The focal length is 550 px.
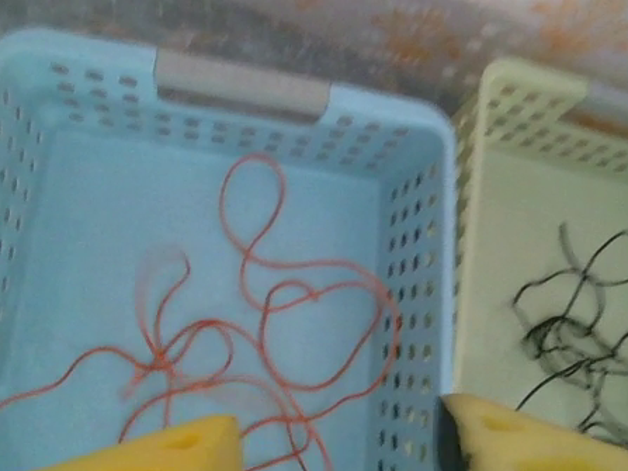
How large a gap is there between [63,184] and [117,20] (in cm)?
10.6

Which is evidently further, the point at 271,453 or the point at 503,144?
the point at 503,144

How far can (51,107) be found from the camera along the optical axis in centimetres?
27.0

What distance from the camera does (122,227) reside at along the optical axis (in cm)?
30.2

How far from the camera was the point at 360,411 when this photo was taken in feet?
1.022

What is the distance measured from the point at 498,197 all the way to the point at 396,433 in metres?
0.169

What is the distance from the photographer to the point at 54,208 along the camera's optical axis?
29.5 cm

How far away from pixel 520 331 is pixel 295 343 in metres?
0.144

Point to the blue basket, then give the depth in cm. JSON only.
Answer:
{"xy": [240, 92], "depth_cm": 25.3}

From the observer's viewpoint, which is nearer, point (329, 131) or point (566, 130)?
point (329, 131)

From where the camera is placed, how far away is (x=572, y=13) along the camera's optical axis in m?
0.279

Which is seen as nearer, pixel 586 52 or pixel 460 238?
pixel 460 238

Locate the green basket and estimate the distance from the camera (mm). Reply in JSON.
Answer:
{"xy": [506, 86], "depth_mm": 292}

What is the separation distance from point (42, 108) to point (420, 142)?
0.608 ft

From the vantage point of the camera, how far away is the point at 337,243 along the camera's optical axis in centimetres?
32.7

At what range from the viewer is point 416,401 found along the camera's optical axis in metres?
0.261

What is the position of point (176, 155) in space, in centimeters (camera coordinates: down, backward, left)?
(-4.6, -31.5, 7.8)

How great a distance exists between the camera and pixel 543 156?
14.27 inches

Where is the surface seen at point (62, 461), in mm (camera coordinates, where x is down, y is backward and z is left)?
(110, -275, 123)
